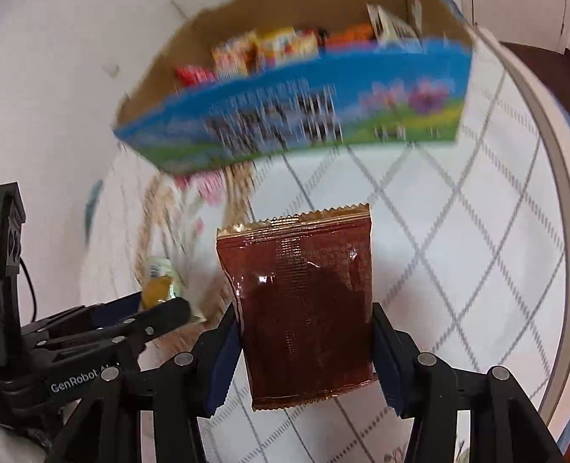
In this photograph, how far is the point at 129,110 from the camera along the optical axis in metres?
0.228

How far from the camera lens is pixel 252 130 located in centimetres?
23.8

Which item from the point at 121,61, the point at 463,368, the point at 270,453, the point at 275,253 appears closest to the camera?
the point at 275,253

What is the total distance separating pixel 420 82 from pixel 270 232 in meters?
0.163

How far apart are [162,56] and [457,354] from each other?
0.452 meters

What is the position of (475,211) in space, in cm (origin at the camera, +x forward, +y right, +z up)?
(16.3, 14.4, 1.6)

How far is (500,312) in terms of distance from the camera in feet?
0.448

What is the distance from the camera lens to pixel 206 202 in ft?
0.962

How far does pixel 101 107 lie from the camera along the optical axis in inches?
34.72

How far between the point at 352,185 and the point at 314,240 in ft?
0.428

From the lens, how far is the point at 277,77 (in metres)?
0.173

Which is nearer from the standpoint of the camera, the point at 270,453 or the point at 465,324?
the point at 465,324

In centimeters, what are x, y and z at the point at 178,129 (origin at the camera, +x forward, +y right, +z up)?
(23.7, -10.9, 10.3)

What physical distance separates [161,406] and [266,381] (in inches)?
2.25

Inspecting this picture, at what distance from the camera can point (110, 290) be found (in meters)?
0.362

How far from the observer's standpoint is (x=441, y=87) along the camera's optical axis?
152mm

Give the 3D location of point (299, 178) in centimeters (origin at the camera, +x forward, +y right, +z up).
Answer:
(24.0, 1.3, 4.9)

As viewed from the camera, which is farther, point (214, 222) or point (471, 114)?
point (214, 222)

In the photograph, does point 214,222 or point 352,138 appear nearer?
point 352,138

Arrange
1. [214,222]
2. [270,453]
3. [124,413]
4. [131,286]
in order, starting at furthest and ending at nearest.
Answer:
[131,286] → [214,222] → [270,453] → [124,413]

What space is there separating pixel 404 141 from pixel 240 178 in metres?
0.169

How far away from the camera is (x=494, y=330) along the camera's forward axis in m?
0.136

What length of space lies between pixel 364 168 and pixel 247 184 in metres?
0.122
